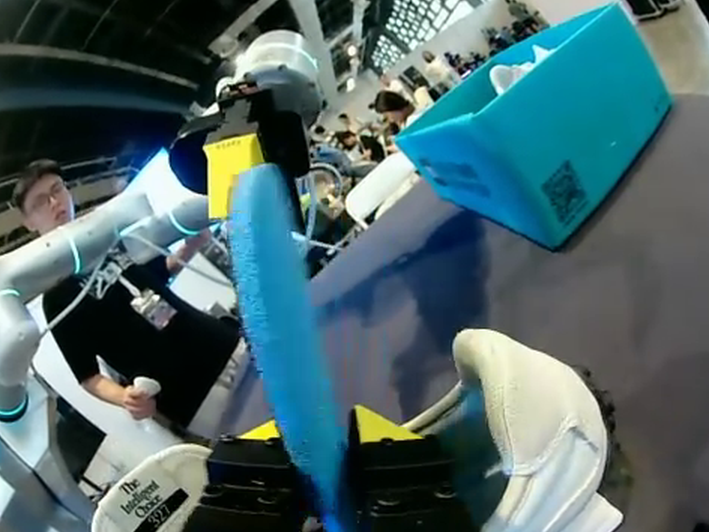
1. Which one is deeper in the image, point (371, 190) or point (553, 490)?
Point (371, 190)
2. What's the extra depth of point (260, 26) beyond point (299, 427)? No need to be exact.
200 inches
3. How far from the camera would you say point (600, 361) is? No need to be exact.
6 inches
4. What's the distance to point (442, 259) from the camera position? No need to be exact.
16 inches
